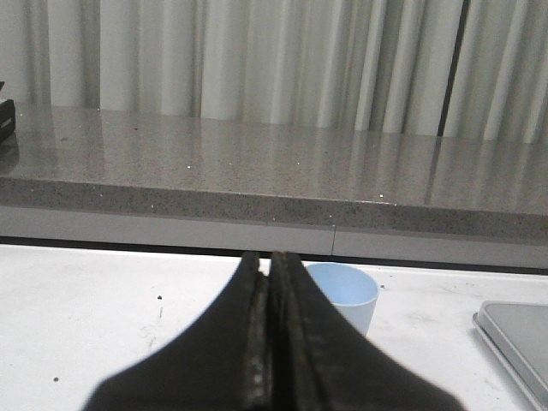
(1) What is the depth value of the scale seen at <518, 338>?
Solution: About 0.405 m
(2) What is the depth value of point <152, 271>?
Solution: About 0.546 m
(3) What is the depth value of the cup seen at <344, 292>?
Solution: About 0.424 m
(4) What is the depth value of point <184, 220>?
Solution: About 0.588 m
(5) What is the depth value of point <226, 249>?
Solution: About 0.608 m
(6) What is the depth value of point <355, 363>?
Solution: About 0.068 m
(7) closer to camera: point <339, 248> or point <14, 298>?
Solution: Point <14, 298>
